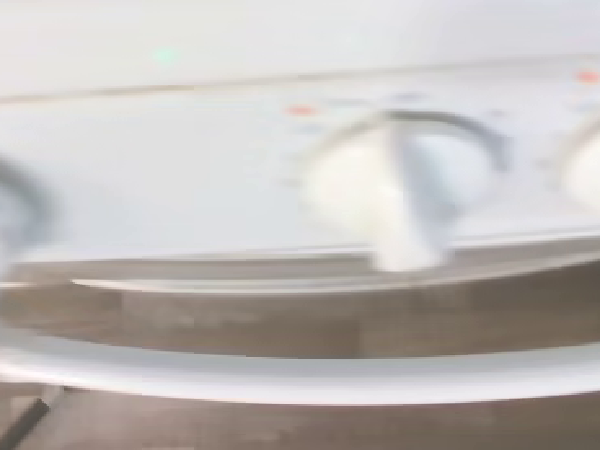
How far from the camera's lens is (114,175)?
0.261m

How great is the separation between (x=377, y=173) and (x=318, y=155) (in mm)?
20

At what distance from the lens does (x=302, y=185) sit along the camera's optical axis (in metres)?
0.268

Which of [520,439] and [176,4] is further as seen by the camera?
[520,439]

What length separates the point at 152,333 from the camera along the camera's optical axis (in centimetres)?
111.2

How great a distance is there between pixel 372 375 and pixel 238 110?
13.8 centimetres

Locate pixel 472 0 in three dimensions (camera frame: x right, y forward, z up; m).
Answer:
(0.037, 0.210, 0.048)

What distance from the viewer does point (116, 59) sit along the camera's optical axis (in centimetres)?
21.9

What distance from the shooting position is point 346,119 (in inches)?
9.59

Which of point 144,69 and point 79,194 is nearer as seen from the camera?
point 144,69

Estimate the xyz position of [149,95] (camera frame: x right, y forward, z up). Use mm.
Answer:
(-36, 231, 31)

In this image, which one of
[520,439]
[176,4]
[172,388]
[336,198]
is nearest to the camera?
[176,4]

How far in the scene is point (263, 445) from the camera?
42.80 inches

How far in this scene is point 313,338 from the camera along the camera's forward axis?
43.79 inches

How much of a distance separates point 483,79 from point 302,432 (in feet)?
2.936

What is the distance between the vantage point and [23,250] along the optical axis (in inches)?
11.02

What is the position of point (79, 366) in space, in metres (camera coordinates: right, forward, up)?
(-0.078, 0.346, -0.050)

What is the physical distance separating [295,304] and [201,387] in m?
0.774

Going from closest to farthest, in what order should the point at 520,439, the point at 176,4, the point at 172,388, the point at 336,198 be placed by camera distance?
1. the point at 176,4
2. the point at 336,198
3. the point at 172,388
4. the point at 520,439

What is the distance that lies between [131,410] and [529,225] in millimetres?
862

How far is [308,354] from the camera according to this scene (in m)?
1.111

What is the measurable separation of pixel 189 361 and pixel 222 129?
0.415 ft
